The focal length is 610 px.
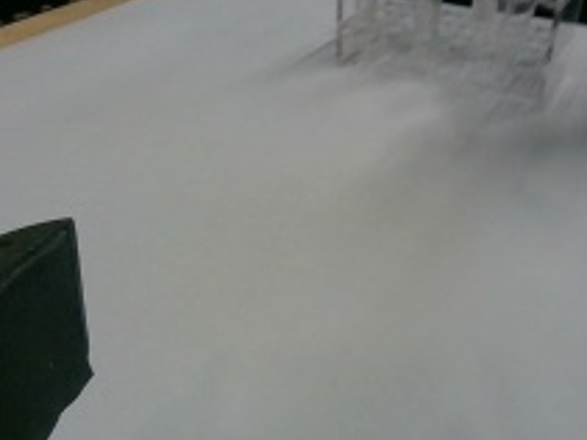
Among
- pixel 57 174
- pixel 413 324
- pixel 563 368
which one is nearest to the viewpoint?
pixel 563 368

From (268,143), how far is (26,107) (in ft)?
0.560

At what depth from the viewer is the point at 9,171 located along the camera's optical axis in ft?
1.124

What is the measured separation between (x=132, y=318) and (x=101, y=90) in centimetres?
23.1

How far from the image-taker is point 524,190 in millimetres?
318

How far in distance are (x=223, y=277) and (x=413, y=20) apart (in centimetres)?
27.0

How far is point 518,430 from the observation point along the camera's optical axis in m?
0.201

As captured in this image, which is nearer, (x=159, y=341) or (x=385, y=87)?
(x=159, y=341)

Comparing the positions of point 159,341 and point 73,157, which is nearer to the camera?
point 159,341

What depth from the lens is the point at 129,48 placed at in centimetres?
49.2

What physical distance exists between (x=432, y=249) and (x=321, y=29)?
30.6cm

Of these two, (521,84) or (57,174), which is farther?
(521,84)

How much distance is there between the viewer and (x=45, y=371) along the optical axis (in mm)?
82

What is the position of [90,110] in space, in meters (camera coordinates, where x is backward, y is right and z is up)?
(-0.403, -0.133, 0.072)

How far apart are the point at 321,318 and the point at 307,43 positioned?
31.5cm

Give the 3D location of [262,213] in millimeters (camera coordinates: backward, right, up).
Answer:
(-306, -15, 4)

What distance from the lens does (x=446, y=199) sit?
0.313m

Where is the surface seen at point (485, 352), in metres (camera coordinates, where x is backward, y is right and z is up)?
(-0.229, 0.074, -0.051)

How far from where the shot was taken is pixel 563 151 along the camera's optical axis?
1.145 feet

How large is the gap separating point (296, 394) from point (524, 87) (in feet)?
0.984

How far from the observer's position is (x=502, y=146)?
0.356 m

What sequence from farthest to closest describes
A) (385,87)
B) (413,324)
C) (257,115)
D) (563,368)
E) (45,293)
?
1. (385,87)
2. (257,115)
3. (413,324)
4. (563,368)
5. (45,293)

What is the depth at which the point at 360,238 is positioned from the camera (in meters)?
0.289
